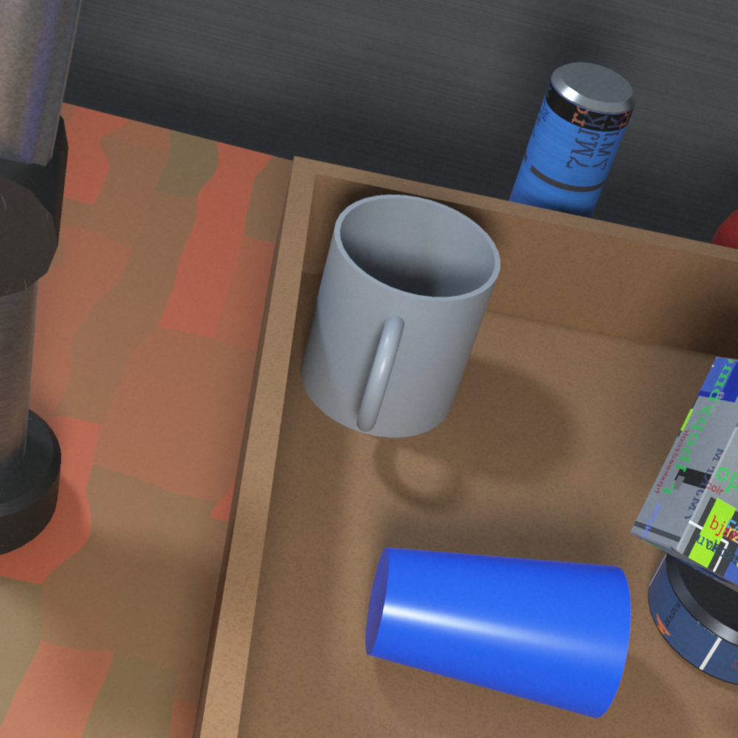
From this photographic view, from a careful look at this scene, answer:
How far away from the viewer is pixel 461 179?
4.201 feet

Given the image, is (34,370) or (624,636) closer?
(624,636)

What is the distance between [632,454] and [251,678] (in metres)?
0.279

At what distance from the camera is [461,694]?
25.30 inches

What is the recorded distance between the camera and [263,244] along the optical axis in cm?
86.8

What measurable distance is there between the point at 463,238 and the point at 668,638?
239 millimetres

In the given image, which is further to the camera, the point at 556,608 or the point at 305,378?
the point at 305,378

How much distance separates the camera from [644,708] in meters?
0.660

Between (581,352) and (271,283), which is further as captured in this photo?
(581,352)

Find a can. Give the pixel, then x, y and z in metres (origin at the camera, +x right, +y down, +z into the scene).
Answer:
(575, 139), at (0.123, -0.137, 0.832)

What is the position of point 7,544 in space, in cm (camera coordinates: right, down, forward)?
(-16.7, 8.1, 64.1)

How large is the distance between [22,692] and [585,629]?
0.802 feet

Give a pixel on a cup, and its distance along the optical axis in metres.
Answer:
(505, 623), 0.605 metres

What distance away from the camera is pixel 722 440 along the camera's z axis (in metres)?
0.596

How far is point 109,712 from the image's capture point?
59.9 centimetres

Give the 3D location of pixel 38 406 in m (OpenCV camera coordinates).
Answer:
(-0.172, 0.019, 0.724)

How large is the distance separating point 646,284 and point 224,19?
0.528m

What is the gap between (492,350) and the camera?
0.835 m

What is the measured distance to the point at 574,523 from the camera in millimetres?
741
